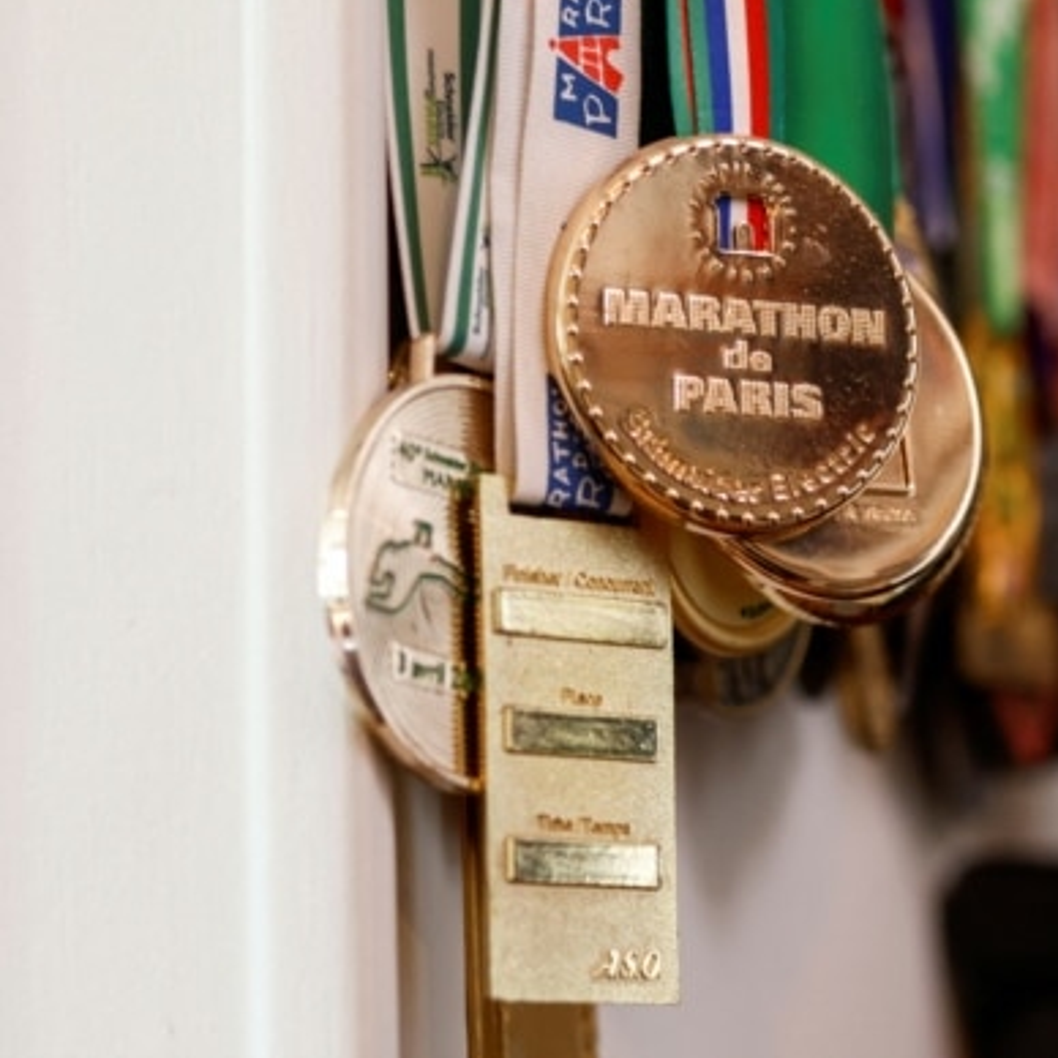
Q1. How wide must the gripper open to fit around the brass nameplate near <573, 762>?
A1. Somewhere near 1.2 in.

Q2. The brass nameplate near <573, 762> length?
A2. 3.1 in.

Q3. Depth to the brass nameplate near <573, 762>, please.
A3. About 26.4 in from the camera.

